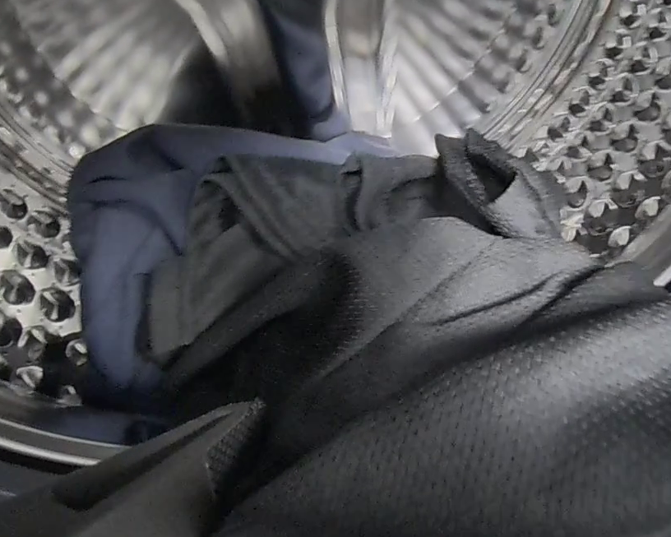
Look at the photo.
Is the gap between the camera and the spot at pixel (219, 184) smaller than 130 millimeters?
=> No
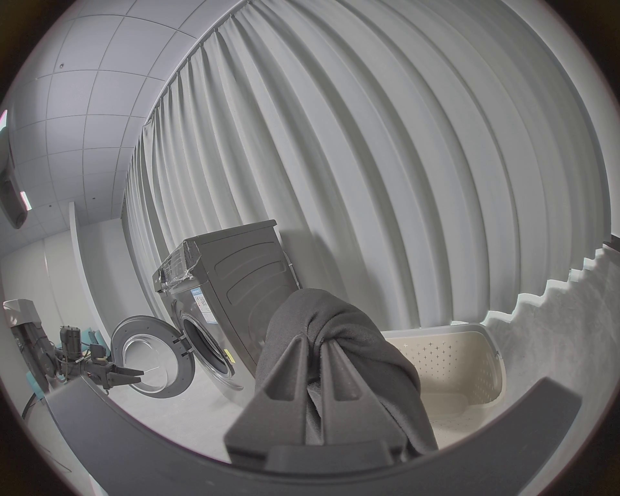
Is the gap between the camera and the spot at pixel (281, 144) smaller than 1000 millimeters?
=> Yes
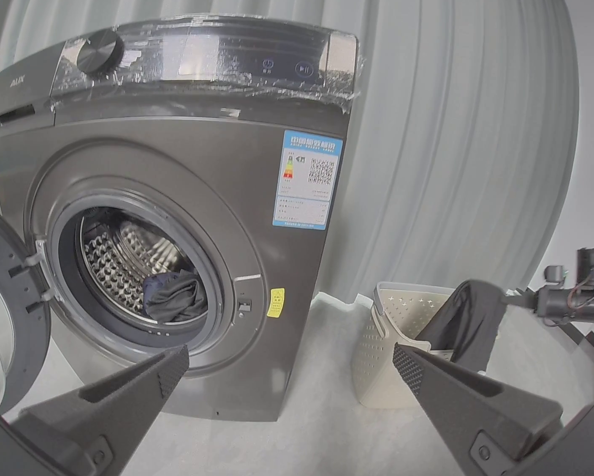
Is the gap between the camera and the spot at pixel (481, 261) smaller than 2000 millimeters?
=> Yes
